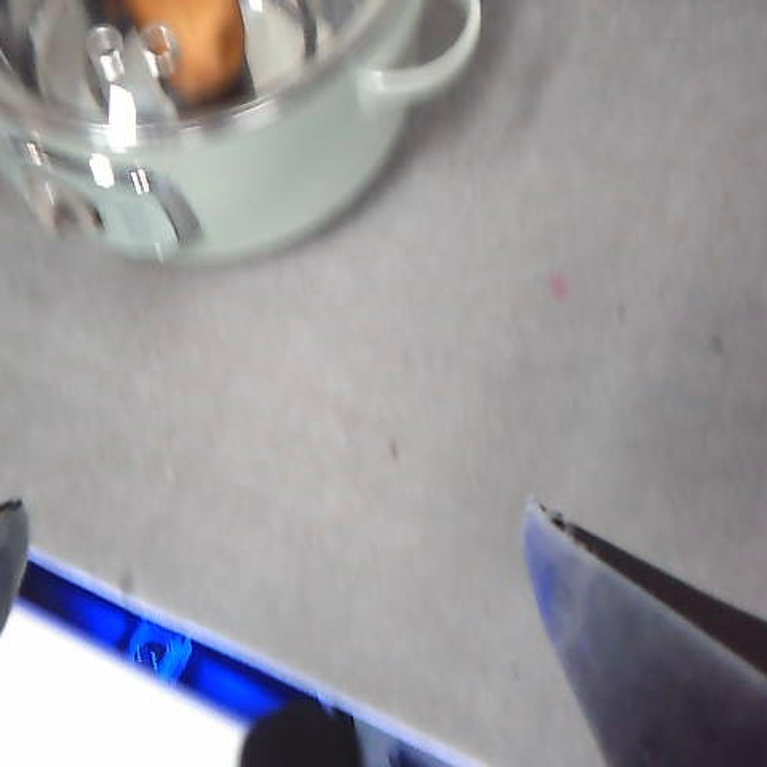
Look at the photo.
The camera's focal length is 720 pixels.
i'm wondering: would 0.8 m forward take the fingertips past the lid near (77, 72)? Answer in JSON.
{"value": true}

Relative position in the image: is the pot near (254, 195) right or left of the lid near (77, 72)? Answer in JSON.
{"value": "right"}

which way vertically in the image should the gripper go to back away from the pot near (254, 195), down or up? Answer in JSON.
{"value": "down"}

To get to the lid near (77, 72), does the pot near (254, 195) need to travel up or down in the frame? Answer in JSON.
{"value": "up"}

